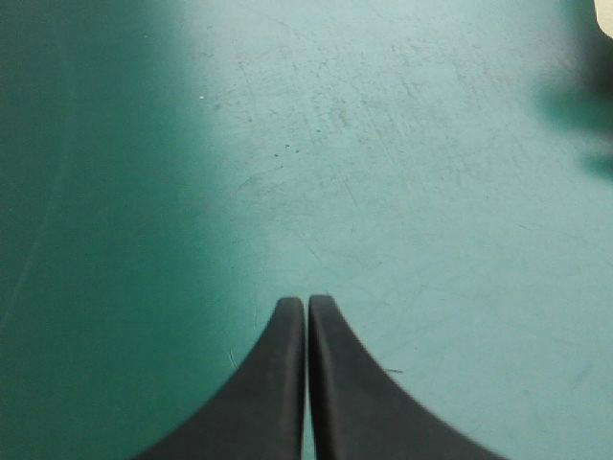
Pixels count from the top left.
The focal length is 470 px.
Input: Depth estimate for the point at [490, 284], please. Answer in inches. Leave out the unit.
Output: 11.6
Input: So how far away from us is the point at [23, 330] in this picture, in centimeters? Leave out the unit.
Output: 28.0
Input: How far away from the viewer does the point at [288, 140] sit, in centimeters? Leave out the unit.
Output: 38.2
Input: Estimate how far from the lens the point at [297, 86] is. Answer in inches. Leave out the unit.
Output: 16.9
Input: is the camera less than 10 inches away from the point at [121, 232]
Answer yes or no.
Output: No
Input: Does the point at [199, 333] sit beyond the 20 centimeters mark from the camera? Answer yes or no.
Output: Yes
